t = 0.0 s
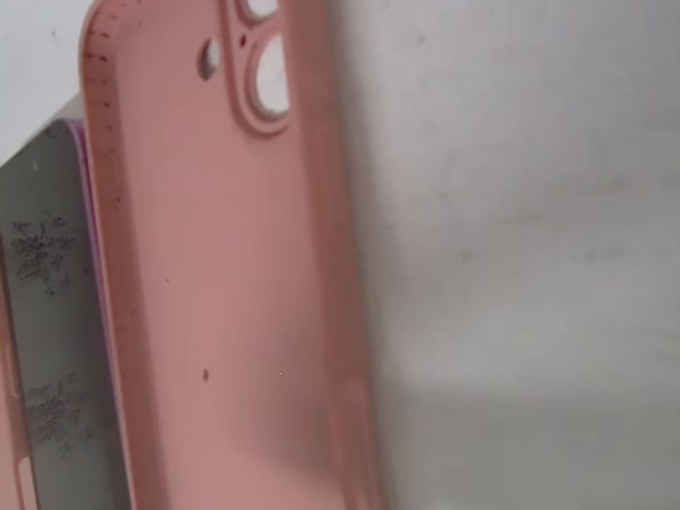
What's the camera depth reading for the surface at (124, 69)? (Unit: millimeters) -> 146 millimeters
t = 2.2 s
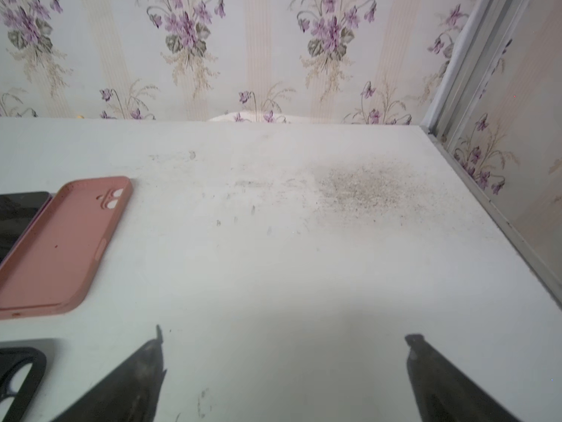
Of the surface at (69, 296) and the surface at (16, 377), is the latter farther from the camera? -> No
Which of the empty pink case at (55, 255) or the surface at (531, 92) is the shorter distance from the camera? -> The empty pink case at (55, 255)
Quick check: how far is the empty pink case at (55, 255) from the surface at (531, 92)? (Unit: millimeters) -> 563 millimeters
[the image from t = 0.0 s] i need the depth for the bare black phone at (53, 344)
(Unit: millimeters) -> 167 millimeters
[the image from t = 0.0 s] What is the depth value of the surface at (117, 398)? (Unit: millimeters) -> 140 millimeters
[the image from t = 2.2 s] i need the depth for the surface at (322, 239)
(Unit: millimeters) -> 250 millimeters
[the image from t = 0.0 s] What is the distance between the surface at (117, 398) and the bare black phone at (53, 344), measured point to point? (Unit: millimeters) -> 43 millimeters
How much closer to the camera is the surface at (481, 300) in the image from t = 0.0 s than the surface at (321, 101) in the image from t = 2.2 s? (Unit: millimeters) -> 350 millimeters
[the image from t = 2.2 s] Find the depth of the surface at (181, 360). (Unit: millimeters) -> 175 millimeters
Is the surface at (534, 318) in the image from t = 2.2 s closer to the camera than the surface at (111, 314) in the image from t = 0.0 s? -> No
